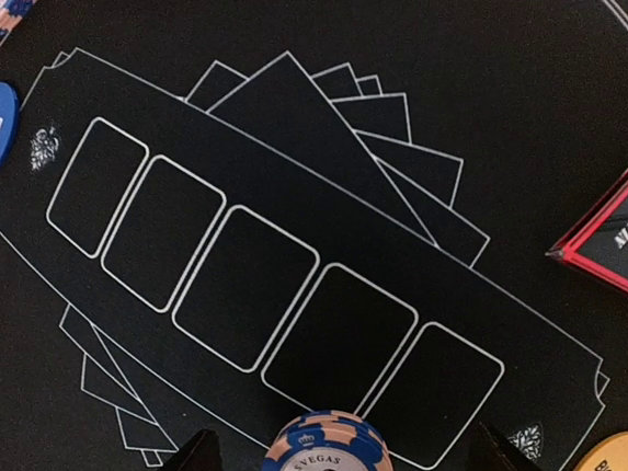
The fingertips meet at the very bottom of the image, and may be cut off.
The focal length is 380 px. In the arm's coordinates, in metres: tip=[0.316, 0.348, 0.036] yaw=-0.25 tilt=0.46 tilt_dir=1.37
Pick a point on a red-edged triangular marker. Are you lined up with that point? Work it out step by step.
Red-edged triangular marker: at (625, 241)
Going straight down, the gripper lands at: (345, 442)
Offset right in the image ≈ 0.100 m
Offset up in the image ≈ 0.057 m
Image right, in the arm's axes = (cos(yaw), sin(yaw)) = (cos(-0.25), sin(-0.25)) = (0.969, -0.247)
Image up, in the arm's axes = (-sin(yaw), cos(yaw)) = (0.247, 0.969)
Move = offset right · image right + offset up · image up = 0.100 · (0.969, -0.247) + 0.057 · (0.247, 0.969) = (0.111, 0.031) m
New position = tip + move = (0.316, 0.348) + (0.111, 0.031) = (0.427, 0.379) m
Length of the move = √(0.111² + 0.031²) = 0.115 m
Lined up (within 0.02 m)? 0.115 ≥ 0.02, so no
